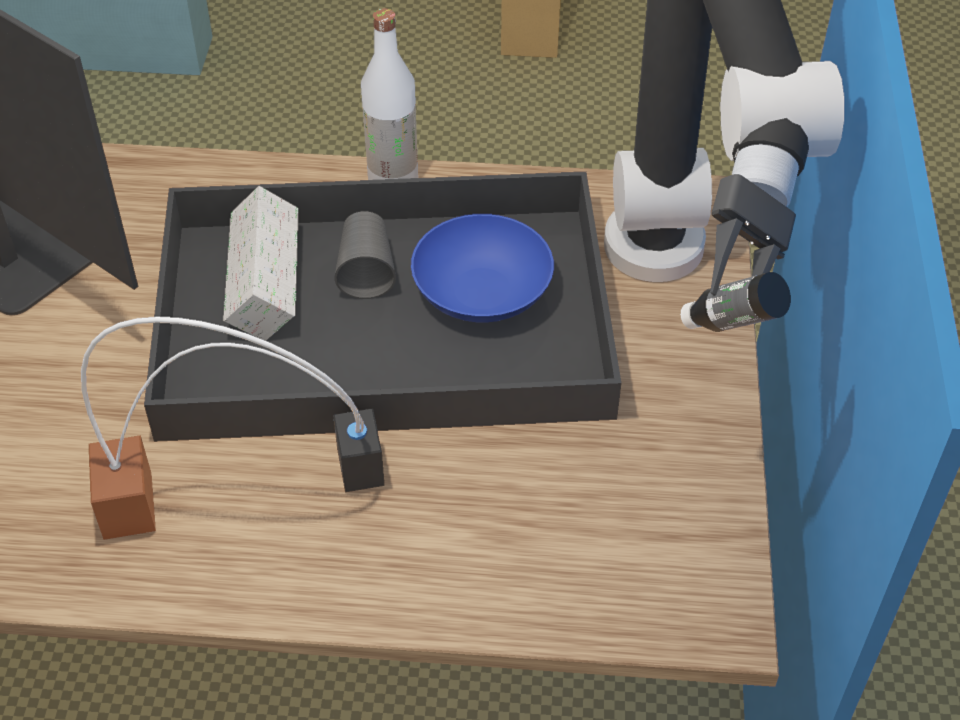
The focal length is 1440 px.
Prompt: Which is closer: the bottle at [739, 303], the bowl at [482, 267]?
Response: the bottle

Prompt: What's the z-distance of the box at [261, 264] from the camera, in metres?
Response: about 1.93 meters

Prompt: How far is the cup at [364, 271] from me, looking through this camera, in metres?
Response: about 2.04 meters

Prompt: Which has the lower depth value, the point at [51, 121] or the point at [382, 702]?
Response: the point at [51, 121]

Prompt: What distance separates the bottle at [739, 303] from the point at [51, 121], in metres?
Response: about 0.84 meters

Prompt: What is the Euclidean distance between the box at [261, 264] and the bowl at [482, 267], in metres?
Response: about 0.32 meters

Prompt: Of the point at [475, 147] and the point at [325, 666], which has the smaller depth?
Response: the point at [325, 666]

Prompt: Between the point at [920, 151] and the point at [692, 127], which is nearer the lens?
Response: the point at [920, 151]

